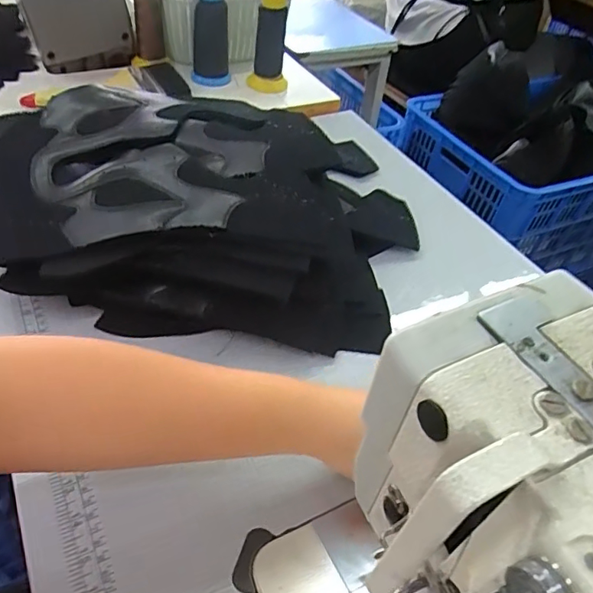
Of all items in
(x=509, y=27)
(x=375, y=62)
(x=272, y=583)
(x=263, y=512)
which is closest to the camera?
(x=272, y=583)

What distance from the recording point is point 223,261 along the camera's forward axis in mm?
406

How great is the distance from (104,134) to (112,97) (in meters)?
0.060

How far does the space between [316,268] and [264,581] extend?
0.242m

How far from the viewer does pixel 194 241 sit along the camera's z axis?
0.402 m

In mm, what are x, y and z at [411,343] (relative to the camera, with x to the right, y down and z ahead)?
(38, 16, 174)

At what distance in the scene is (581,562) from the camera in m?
0.127

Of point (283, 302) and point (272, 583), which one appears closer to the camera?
point (272, 583)

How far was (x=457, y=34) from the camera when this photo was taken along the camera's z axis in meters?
1.529

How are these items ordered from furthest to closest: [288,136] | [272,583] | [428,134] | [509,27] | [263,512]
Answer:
[509,27], [428,134], [288,136], [263,512], [272,583]

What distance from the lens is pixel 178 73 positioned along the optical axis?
30.50 inches

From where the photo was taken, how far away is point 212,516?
1.136 feet

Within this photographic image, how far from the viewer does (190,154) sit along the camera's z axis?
1.472ft

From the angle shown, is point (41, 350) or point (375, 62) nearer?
point (41, 350)

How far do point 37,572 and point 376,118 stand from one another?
108.1 centimetres

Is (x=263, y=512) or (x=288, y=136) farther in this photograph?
(x=288, y=136)

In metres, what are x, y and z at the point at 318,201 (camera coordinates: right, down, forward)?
(0.020, -0.087, 0.478)

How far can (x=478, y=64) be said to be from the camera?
120.3 centimetres

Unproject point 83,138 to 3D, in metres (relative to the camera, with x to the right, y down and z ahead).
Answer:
(-0.192, -0.142, 0.456)

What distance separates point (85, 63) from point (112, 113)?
0.347 meters

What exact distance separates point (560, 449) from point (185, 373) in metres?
0.206

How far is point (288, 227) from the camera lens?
0.436 metres

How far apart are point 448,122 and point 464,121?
0.036 metres
